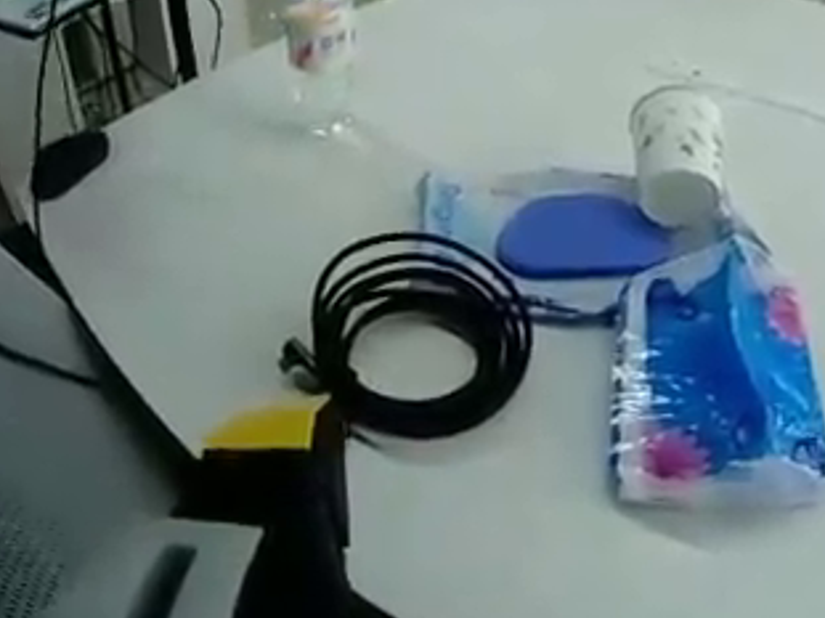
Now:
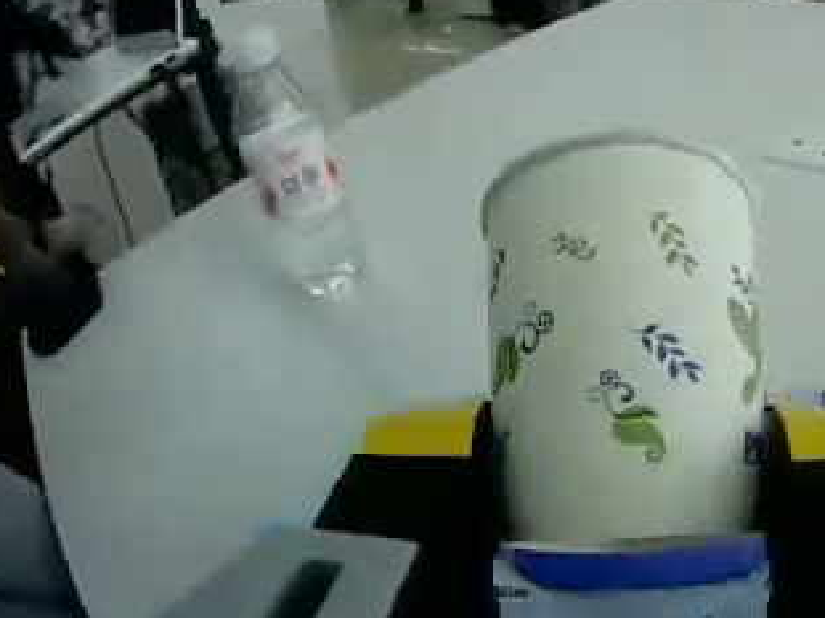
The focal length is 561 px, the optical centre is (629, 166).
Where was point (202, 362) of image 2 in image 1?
[225, 183]
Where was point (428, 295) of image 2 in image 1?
[412, 136]
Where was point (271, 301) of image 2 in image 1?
[279, 142]
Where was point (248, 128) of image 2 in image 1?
out of view
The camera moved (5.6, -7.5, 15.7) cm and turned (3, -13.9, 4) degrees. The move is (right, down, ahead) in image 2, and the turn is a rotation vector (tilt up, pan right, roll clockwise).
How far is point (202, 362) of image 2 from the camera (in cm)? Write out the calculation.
Match in image 1: (225, 183)
Lens distortion: too large to triangulate
Depth: about 27.4 cm
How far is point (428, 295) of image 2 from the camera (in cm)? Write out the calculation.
Match in image 1: (412, 136)
Lens distortion: too large to triangulate
Depth: about 33.6 cm
